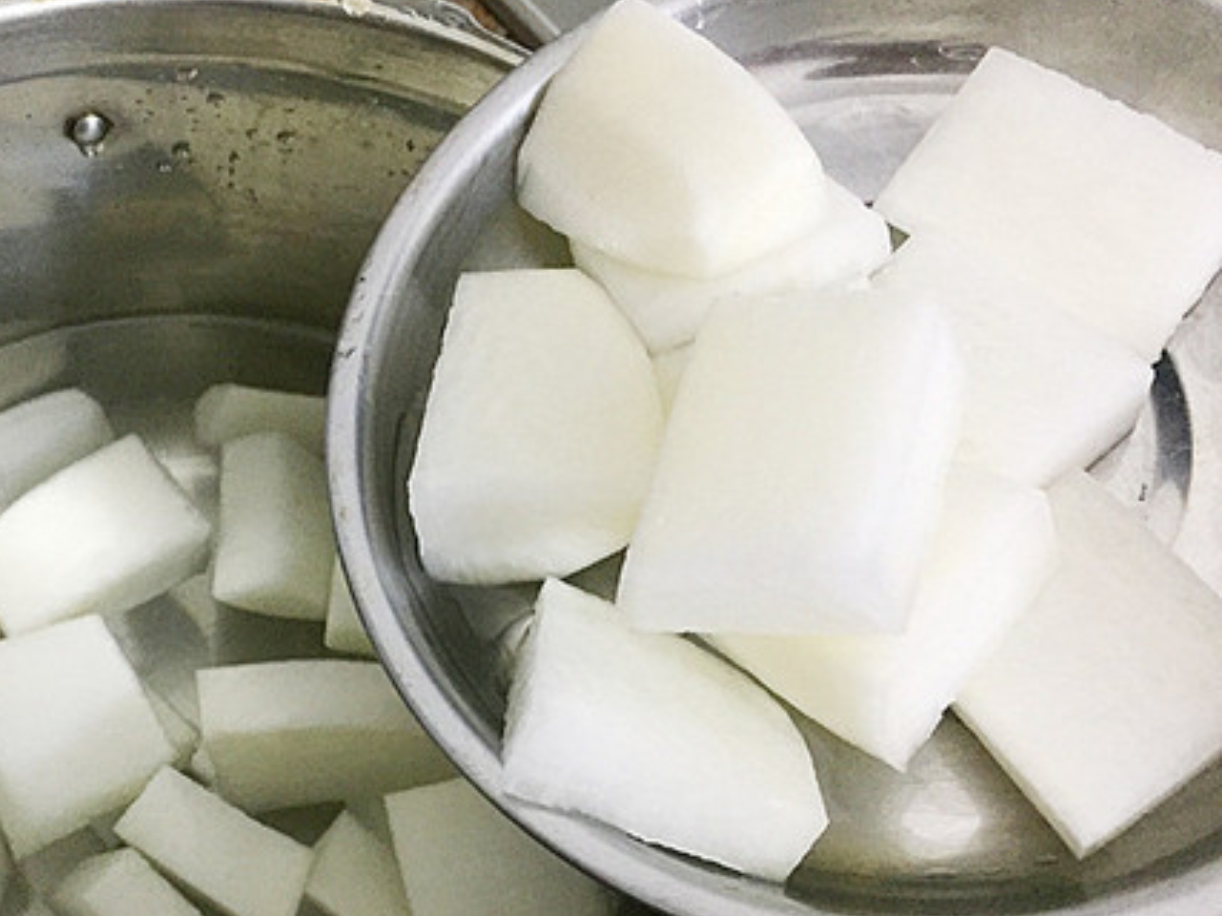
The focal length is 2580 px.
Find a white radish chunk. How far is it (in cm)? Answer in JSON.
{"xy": [799, 468], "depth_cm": 38.9}
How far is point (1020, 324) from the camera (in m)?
0.427
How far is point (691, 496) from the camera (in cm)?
39.5
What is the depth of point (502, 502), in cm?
41.5
